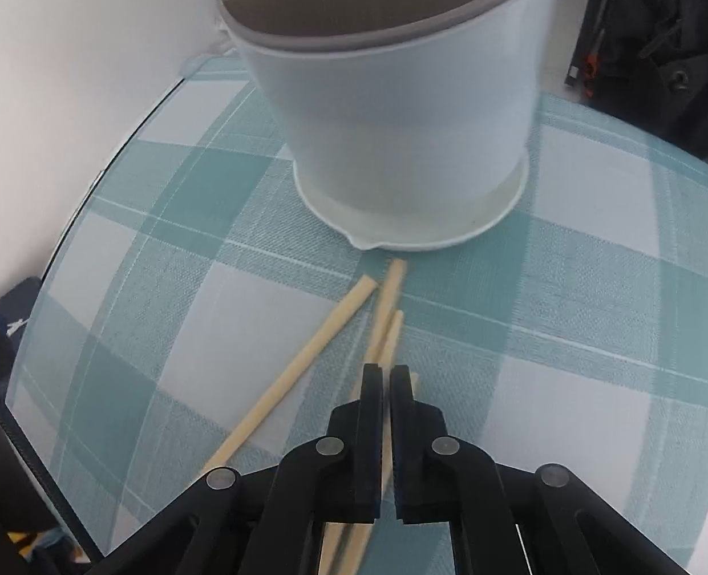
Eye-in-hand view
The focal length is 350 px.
- Is the separation between the spot at pixel (513, 263) and the camera under 300mm?
- yes
- Is the separation between the spot at pixel (341, 457) and the camera under 200mm?
- yes
- Is the separation between the spot at pixel (116, 271) and the camera under 350mm?
- yes
- Is the separation between the spot at pixel (595, 304) and the camera under 90mm?
- no
